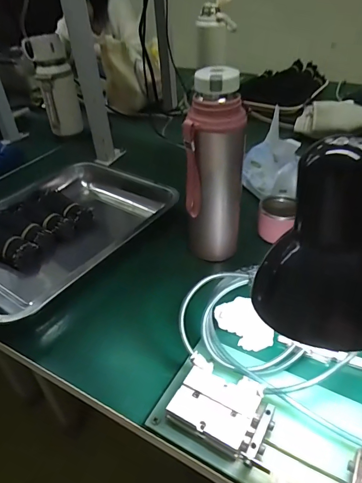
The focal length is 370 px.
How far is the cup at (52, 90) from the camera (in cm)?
91.9
